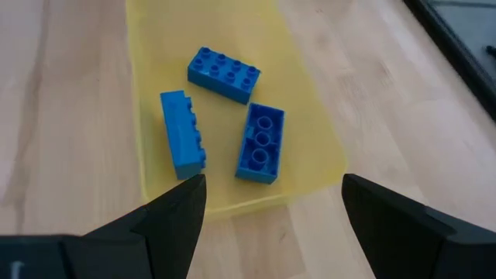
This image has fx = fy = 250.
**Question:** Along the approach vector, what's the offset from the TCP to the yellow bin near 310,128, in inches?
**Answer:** about 5.7in

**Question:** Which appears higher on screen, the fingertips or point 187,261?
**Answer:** the fingertips

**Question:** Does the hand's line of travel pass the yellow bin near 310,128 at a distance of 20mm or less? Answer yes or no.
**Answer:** no

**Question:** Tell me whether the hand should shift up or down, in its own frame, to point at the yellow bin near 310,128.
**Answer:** down

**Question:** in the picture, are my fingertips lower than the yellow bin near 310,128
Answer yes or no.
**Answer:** yes

